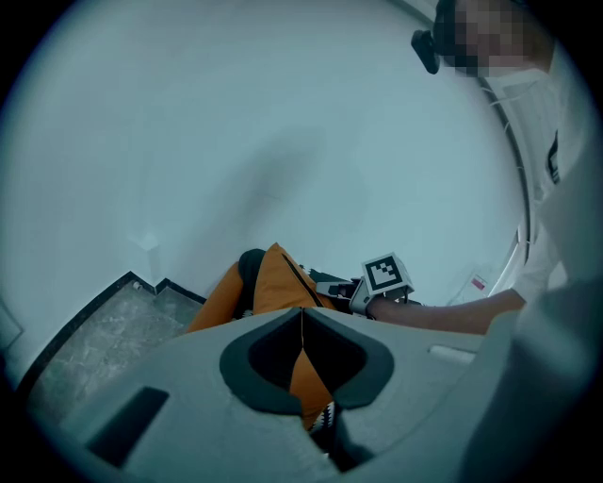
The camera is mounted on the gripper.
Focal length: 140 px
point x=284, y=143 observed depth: 56.8 cm.
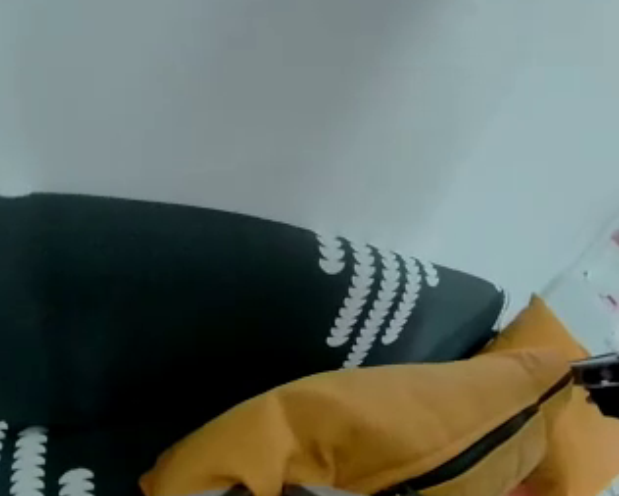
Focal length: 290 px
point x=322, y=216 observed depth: 44.2 cm.
